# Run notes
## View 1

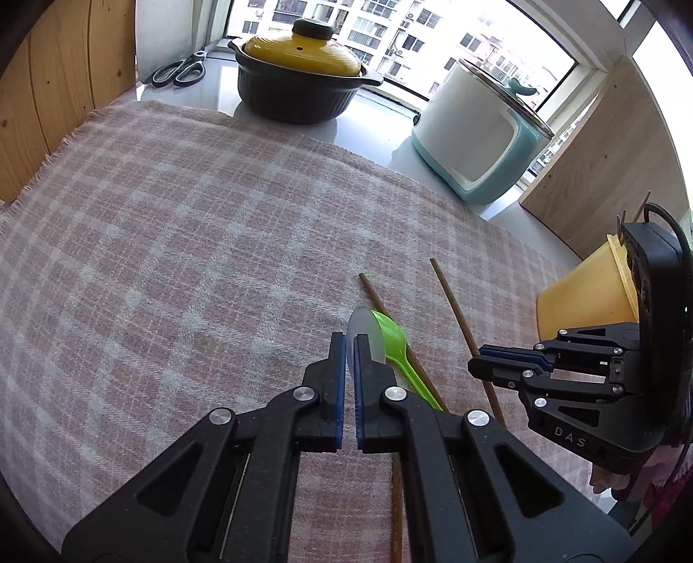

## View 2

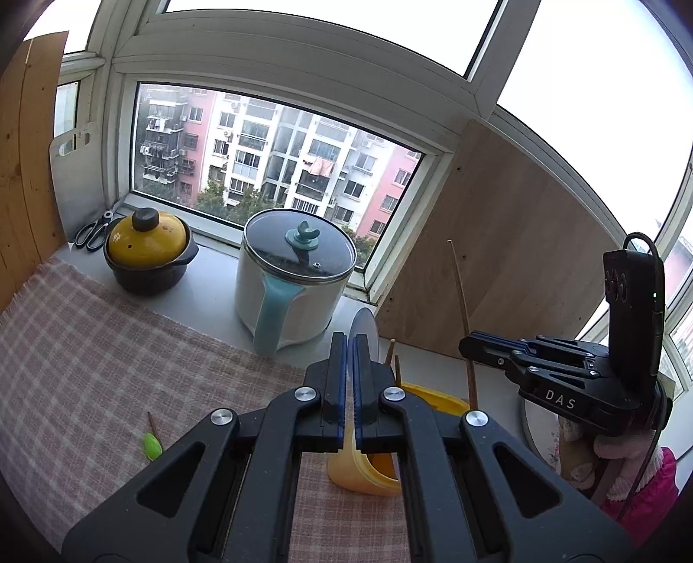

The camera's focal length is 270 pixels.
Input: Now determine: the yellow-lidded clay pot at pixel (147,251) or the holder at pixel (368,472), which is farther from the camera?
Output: the yellow-lidded clay pot
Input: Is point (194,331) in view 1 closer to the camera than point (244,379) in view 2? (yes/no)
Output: yes
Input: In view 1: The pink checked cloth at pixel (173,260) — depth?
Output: 0.158 m
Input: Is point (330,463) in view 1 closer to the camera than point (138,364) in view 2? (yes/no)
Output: yes
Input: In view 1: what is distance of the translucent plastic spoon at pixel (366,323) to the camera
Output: 0.171 m
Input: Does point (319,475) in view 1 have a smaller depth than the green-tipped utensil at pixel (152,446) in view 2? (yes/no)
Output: yes
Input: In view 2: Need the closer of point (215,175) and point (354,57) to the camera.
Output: point (354,57)
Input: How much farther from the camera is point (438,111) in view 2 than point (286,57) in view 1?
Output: 0.130 m
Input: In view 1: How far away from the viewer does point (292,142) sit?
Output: 0.256 m
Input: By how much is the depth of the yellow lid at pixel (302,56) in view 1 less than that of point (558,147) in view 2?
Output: 0.183 m
